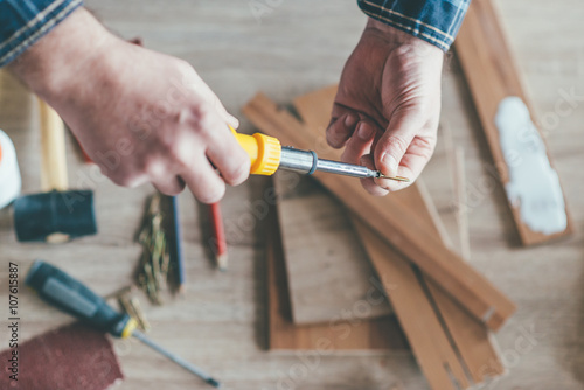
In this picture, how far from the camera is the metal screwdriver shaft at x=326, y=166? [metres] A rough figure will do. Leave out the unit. 0.62
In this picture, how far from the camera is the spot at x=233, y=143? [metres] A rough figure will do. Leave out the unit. 0.57
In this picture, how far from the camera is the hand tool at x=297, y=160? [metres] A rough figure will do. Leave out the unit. 0.60
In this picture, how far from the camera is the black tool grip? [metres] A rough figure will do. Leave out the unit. 0.77
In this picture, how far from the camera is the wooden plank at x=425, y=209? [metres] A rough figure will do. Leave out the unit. 0.82
